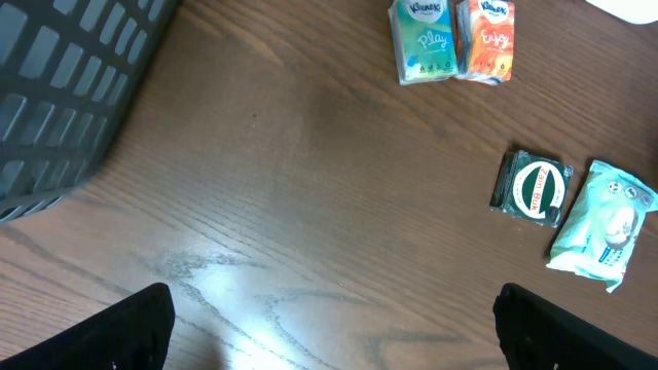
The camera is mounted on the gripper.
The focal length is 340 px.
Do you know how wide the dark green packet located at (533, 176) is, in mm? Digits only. 67
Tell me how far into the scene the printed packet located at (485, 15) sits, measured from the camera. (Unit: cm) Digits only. 30.2
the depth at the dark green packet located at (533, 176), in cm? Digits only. 32.3
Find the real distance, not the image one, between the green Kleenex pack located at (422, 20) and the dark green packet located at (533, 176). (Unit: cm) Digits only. 18.3
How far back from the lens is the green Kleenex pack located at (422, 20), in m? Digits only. 0.299
